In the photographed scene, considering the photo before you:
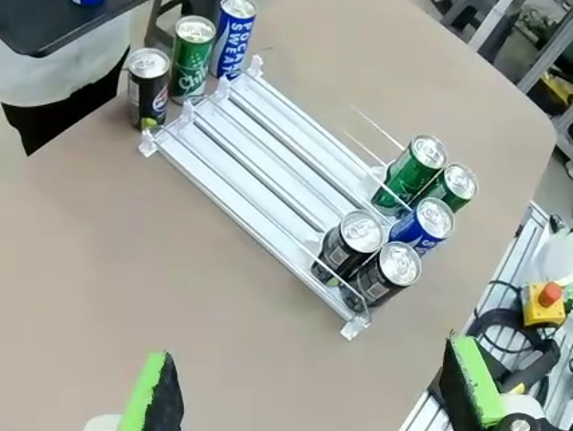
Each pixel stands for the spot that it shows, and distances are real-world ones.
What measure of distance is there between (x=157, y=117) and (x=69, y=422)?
1.321ft

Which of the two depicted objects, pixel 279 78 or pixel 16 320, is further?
pixel 279 78

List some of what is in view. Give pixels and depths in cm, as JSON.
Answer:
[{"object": "table", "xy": [47, 298], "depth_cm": 51.9}]

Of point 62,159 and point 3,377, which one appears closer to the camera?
point 3,377

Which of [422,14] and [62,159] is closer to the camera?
[62,159]

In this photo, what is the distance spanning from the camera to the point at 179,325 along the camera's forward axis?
1.809 feet

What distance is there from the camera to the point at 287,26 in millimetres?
832

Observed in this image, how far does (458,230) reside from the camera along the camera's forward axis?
728 millimetres

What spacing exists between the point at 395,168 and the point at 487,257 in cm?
23.5

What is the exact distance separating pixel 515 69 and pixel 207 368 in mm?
2437

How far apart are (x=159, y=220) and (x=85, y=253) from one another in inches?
4.04

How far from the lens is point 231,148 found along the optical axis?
0.672m

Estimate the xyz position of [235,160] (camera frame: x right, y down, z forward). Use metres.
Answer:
(-0.070, -0.076, 0.665)

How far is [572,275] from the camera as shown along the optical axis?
841 millimetres

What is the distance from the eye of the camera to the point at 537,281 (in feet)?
2.974

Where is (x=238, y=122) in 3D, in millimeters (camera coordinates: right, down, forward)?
(-70, -134, 695)

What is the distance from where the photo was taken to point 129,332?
532mm

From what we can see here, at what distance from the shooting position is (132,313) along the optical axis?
542mm
